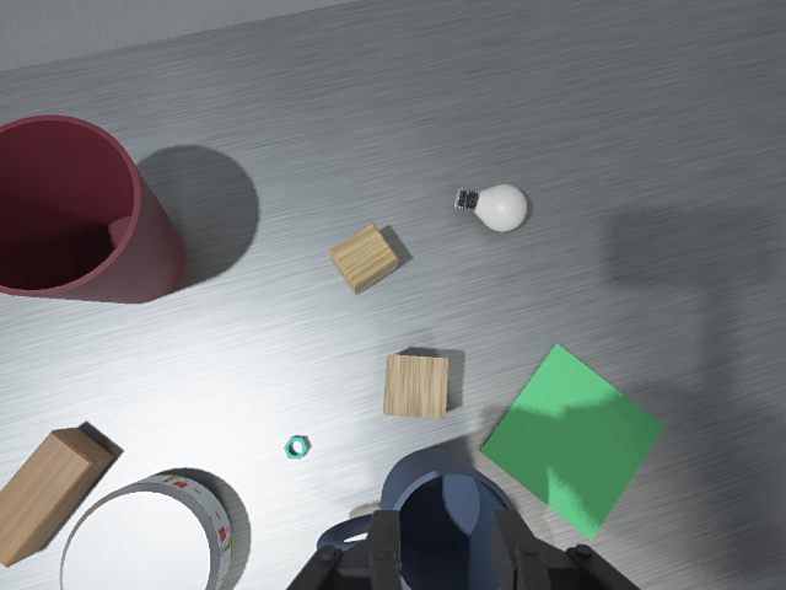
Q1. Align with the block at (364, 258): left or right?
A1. left

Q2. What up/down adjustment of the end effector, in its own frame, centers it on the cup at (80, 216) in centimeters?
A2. 11.0cm up

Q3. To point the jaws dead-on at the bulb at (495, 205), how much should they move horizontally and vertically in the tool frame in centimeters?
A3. 5.1cm right; 11.7cm up

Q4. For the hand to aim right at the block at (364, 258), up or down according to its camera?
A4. up

